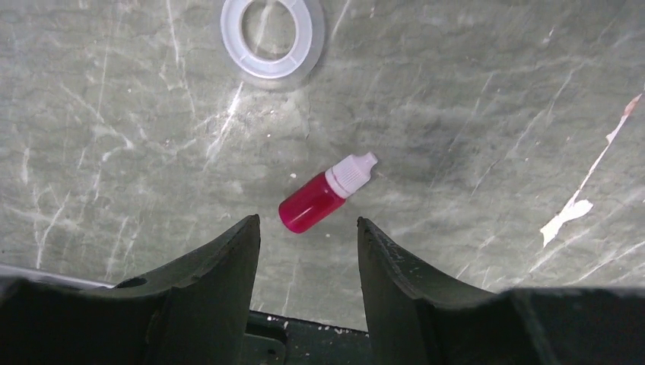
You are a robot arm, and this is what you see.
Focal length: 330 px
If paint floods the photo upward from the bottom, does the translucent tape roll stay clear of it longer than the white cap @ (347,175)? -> yes
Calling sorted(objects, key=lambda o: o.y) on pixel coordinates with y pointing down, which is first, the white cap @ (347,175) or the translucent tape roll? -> the translucent tape roll
